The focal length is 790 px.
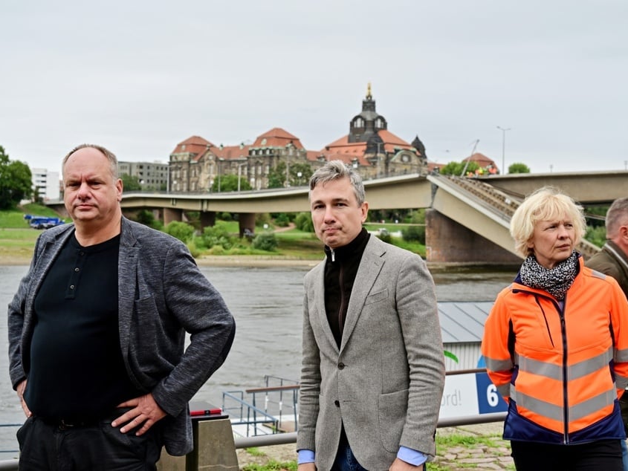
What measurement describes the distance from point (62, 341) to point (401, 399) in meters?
1.21

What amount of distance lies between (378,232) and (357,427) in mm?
65229

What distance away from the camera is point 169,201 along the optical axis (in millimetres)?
73640

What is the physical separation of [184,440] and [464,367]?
1084 centimetres

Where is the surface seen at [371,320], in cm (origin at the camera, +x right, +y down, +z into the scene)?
(21, 31, 285)

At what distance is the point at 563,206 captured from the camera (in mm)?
3231

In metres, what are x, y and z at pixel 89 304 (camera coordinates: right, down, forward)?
(-0.79, 0.24, 2.79)

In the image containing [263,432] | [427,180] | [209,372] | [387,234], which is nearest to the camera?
[209,372]

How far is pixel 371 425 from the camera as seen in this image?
9.27 feet

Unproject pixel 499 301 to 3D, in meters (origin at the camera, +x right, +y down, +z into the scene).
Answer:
(0.76, 0.27, 3.23)

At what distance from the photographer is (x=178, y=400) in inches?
111

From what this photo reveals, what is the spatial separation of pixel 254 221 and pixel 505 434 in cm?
7456

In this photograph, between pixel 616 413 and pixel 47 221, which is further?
pixel 47 221

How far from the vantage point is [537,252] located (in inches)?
128

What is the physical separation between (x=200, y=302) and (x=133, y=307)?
24 cm

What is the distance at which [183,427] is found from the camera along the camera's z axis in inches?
116

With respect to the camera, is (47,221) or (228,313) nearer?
(228,313)

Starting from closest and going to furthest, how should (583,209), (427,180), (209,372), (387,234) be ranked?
1. (209,372)
2. (583,209)
3. (427,180)
4. (387,234)

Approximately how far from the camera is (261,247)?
62.5 metres

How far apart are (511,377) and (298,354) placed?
1654 centimetres

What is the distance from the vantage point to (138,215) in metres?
79.5

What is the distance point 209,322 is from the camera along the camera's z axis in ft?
9.42

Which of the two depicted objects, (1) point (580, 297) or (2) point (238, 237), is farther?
(2) point (238, 237)
